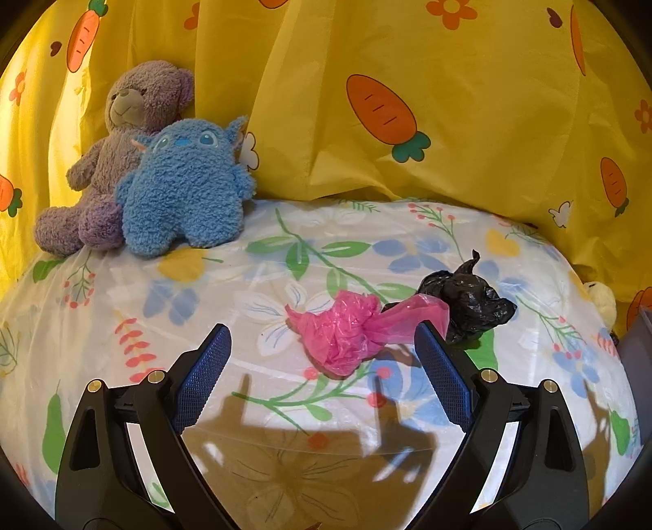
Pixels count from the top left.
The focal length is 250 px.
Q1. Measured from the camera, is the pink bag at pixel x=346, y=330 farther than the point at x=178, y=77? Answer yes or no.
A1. No

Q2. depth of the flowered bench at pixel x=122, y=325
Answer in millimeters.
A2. About 181 millimeters.

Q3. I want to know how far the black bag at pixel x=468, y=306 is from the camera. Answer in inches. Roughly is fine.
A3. It's roughly 7 inches from the lens.

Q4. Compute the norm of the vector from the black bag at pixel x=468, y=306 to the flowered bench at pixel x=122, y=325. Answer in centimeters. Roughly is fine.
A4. I'd say 31 centimeters.

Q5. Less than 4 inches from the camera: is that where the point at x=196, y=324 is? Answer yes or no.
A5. No

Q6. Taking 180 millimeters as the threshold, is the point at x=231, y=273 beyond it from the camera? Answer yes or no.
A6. Yes

